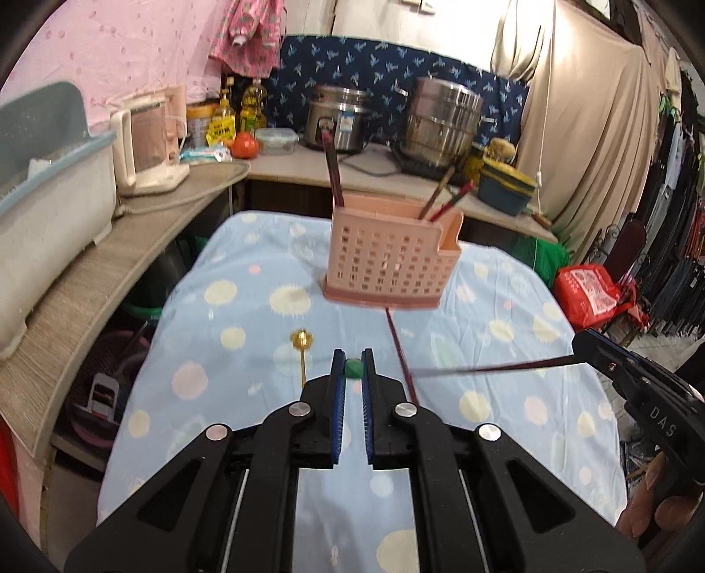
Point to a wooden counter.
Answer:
(88, 273)

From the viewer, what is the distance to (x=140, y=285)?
509 millimetres

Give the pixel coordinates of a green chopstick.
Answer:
[353,368]

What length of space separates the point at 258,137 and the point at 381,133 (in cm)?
63.4

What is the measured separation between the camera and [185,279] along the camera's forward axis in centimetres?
37.4

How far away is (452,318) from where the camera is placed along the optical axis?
40.9 cm

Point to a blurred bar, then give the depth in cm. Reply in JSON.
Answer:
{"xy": [493, 366], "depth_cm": 34.0}

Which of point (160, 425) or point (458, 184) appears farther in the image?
point (458, 184)

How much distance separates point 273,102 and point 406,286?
46.87 inches

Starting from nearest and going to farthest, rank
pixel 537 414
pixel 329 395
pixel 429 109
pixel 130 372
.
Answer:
pixel 329 395 < pixel 537 414 < pixel 130 372 < pixel 429 109

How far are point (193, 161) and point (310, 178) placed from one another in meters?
0.364

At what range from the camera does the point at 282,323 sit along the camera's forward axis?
35.2 centimetres

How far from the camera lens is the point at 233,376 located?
0.277 m

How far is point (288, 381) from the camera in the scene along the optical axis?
289 mm

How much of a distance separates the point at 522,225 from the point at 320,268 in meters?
0.726

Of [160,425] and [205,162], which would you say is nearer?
[160,425]

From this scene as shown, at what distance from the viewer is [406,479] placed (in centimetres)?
21.9

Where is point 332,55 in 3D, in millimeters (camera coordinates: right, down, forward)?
(-93, -1014, 868)

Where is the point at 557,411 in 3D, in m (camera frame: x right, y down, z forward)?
(0.300, 0.184, 0.283)

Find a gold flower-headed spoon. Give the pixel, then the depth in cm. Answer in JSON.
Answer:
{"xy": [302, 352], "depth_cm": 32.4}

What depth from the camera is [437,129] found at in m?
0.770

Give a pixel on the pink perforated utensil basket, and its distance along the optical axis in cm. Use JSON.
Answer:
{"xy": [387, 260], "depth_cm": 35.6}
